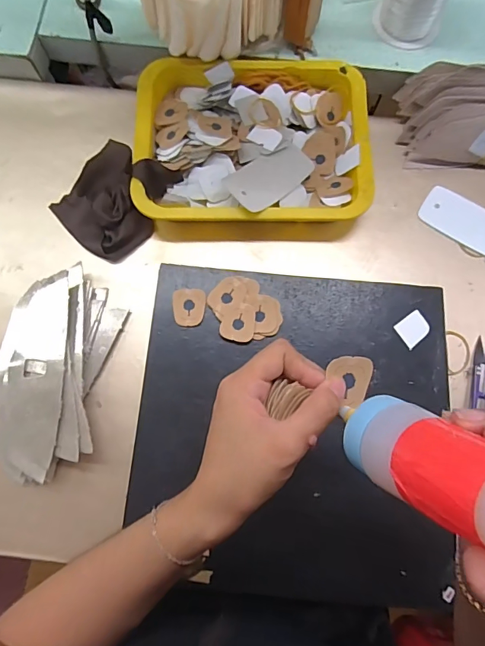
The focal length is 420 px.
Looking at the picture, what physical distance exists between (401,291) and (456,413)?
26.3 centimetres

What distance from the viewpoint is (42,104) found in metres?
0.495

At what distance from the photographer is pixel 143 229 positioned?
46.8 centimetres

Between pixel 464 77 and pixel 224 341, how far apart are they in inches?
14.82

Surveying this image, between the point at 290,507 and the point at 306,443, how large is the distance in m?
0.190

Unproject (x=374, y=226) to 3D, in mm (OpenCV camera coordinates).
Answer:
(149, -109, 474)

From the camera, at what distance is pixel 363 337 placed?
1.402 feet

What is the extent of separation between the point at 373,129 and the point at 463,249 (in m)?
0.181

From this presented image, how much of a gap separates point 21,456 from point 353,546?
0.313 metres

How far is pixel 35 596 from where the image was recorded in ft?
0.982

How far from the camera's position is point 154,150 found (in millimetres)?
463

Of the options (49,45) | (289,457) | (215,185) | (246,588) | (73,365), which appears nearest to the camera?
(289,457)

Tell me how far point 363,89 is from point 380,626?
0.573m

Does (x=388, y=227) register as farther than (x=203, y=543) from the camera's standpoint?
Yes

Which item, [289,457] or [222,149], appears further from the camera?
[222,149]

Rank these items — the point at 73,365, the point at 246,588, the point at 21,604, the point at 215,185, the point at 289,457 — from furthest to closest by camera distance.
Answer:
1. the point at 215,185
2. the point at 73,365
3. the point at 246,588
4. the point at 21,604
5. the point at 289,457

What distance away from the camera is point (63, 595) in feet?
0.940

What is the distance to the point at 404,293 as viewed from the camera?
1.434 ft

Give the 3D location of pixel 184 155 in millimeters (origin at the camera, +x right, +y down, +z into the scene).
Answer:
(-63, -182, 453)

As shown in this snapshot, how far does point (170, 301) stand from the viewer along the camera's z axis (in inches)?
17.14

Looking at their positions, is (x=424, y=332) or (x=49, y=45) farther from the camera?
(x=49, y=45)

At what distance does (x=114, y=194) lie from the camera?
0.460 m

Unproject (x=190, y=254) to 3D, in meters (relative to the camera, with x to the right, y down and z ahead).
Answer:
(-0.058, -0.075, 0.460)
